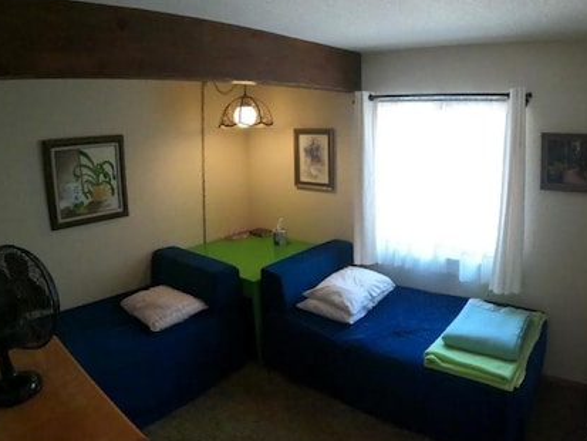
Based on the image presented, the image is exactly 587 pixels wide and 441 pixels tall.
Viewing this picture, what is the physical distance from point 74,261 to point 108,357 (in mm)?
940

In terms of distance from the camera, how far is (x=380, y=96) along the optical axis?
307cm

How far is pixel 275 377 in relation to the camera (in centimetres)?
314

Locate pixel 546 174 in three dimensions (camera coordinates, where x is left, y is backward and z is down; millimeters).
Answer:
(-1674, -2526, -305)

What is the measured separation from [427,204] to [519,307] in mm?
973

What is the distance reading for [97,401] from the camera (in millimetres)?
1610

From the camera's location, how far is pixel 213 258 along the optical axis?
3.61m

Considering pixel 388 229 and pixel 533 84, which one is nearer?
pixel 533 84

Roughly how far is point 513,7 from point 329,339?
2.14 metres

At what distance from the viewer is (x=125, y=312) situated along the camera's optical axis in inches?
126

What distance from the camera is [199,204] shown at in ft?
12.9

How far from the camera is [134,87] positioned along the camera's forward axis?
3372 millimetres

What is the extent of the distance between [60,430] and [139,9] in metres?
1.57

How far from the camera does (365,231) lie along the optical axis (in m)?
3.30

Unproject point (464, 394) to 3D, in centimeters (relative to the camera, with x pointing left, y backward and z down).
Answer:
(-94, -219, 95)

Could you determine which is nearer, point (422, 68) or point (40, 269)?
point (40, 269)

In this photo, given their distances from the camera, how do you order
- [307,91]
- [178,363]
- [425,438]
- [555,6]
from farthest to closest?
1. [307,91]
2. [178,363]
3. [425,438]
4. [555,6]

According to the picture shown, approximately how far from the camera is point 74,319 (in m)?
3.12

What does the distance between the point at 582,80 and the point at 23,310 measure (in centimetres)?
306

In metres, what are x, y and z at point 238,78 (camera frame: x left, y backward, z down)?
(0.27, -2.13, -0.72)

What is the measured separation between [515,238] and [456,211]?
17.3 inches

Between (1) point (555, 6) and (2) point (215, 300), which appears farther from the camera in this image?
(2) point (215, 300)

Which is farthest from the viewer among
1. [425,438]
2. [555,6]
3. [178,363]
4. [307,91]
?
[307,91]
